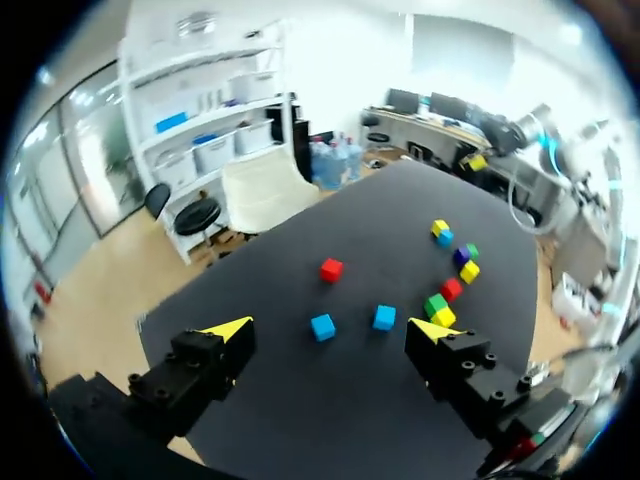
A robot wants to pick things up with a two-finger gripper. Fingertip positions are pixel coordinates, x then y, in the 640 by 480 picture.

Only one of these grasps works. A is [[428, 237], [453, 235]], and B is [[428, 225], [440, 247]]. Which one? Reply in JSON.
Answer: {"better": "A", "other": "slips"}

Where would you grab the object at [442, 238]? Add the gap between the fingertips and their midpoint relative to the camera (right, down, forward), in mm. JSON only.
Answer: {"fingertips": [[429, 234], [457, 244]], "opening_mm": 81, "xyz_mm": [290, -12, 481]}

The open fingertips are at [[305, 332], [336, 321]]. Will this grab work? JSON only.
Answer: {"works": true}

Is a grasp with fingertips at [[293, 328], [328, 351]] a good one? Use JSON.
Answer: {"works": false, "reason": "slips"}

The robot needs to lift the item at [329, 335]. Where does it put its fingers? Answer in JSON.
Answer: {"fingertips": [[307, 336], [337, 324]]}

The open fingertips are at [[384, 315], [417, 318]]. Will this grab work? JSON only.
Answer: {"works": false, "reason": "finger_hits_object"}

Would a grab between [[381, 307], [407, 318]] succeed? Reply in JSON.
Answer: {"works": false, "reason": "slips"}

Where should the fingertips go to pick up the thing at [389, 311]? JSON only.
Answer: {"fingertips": [[367, 318], [397, 323]]}

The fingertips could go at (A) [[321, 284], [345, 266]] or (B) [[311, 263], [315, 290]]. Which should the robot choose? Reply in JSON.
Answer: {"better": "A", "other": "misses"}

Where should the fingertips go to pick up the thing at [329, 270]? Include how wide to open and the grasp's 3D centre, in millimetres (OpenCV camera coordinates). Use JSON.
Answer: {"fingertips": [[316, 283], [343, 261]], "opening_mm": 77, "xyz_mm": [2, 55, 415]}

